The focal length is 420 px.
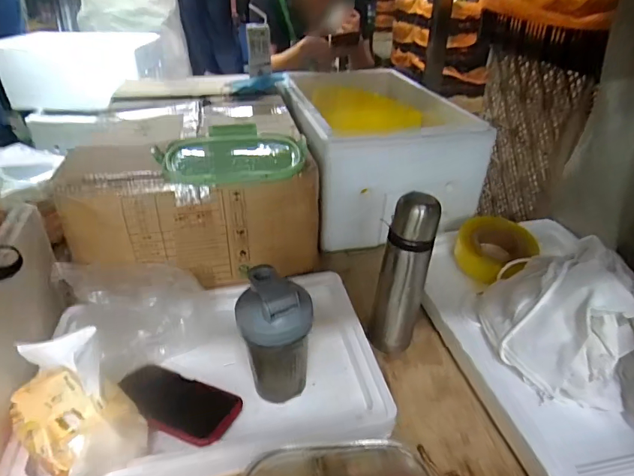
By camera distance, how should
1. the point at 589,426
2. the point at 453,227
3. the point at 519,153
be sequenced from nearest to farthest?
the point at 589,426, the point at 453,227, the point at 519,153

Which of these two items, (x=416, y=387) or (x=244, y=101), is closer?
(x=416, y=387)

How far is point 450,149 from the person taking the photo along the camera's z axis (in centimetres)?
86.9

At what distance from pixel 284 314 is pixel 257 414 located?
0.152 m

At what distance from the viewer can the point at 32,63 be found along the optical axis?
161.4 centimetres

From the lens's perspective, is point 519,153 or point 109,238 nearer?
point 109,238

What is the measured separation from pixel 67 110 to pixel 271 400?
170.9 cm

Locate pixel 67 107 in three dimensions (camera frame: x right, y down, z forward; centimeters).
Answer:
(-102.4, -53.6, 173.3)

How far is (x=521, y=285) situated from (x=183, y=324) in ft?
1.699

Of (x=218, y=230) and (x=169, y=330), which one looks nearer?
(x=169, y=330)

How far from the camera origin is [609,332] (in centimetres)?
52.6

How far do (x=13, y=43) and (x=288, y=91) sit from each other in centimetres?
123.1

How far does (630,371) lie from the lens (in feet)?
1.701

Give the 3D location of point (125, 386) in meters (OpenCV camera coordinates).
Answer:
(-0.247, 0.192, 0.545)

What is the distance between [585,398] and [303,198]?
1.523ft

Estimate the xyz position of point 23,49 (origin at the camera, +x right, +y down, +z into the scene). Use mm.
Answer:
(-1098, -706, 1577)

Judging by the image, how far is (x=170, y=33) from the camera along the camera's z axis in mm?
2265

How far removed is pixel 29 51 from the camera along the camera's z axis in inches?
62.27

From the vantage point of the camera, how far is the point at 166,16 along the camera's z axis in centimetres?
221.2

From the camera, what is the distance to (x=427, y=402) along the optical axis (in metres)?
0.581

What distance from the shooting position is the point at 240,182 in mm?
622

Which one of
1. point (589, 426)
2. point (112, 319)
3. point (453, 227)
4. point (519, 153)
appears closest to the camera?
point (589, 426)

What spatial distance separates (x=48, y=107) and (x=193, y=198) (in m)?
1.497
